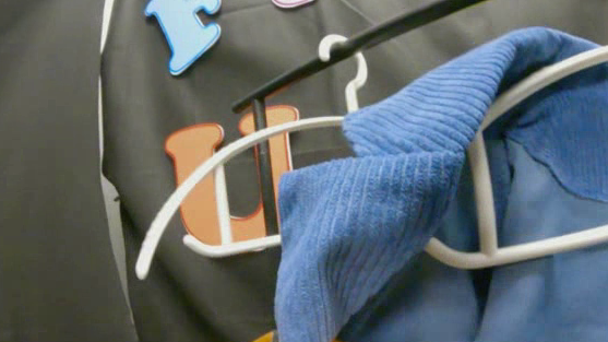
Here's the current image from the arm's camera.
Compute the depth of the surface at (564, 188) in camera coordinates.
128 millimetres
What's the camera depth reading for the surface at (432, 287)?
148 millimetres
Depth estimate for the surface at (107, 145), please.
732 millimetres
Depth to the surface at (398, 104), please.
121 millimetres
Quick check: how far is the surface at (432, 287) from the surface at (134, 116)?
757 millimetres
